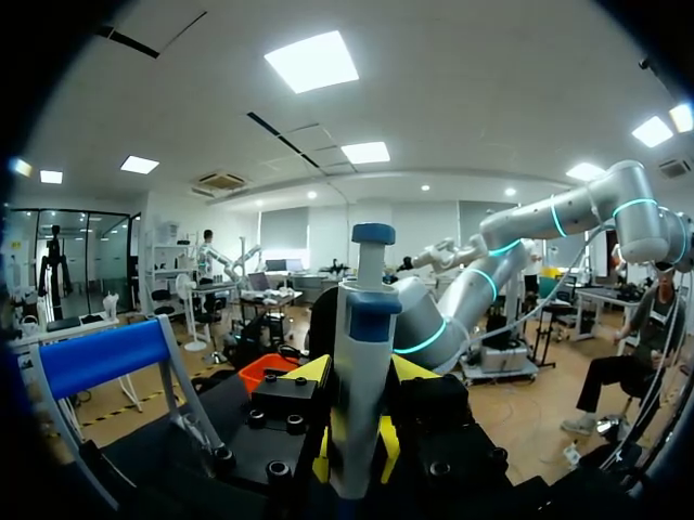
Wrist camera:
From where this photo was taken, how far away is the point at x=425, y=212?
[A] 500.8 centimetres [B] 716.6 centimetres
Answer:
[A]
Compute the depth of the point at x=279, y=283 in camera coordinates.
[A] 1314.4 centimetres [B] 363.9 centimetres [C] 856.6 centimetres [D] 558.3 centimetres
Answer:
[D]
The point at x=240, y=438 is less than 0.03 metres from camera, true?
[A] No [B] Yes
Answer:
[A]
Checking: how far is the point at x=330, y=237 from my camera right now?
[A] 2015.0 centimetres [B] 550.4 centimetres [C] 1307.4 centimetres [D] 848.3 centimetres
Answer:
[B]
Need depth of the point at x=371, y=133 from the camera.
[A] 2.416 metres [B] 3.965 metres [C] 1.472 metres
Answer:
[A]
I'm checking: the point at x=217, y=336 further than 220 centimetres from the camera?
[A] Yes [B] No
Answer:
[A]
